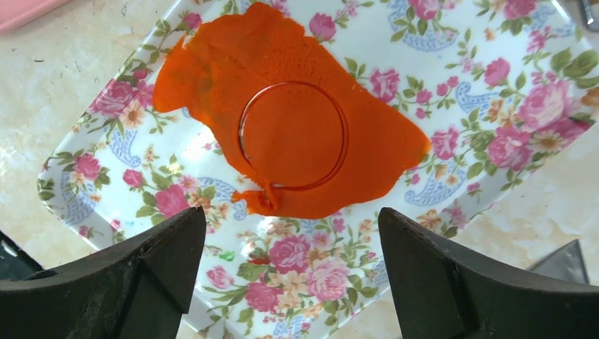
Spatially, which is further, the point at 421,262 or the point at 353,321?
the point at 353,321

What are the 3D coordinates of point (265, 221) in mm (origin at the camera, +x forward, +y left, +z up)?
(216, 23, -36)

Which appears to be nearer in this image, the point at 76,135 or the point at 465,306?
the point at 465,306

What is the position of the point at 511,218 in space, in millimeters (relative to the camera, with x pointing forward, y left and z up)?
(213, -144, -33)

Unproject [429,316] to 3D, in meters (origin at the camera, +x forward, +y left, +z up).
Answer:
(0.093, -0.039, -0.044)

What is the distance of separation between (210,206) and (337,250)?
3.65 inches

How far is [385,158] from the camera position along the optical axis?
0.202 metres

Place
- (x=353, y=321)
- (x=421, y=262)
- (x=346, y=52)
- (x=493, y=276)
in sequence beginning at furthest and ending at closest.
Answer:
(x=353, y=321) → (x=346, y=52) → (x=421, y=262) → (x=493, y=276)

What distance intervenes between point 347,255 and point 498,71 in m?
0.152

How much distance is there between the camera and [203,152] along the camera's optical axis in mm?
205

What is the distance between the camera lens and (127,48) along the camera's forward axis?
19.3 centimetres

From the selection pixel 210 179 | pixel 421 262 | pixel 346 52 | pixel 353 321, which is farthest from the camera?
pixel 353 321

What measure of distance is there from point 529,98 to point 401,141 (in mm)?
83

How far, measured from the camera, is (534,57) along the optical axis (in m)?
0.189

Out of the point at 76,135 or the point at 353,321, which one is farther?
the point at 353,321

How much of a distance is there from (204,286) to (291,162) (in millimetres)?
114

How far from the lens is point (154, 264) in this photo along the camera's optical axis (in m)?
0.095

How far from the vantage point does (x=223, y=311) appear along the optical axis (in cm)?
23.4

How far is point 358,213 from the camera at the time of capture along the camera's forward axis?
0.213 meters

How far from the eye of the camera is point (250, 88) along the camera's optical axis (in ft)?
0.638

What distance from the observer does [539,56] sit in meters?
0.189

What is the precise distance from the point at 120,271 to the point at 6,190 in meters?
0.214
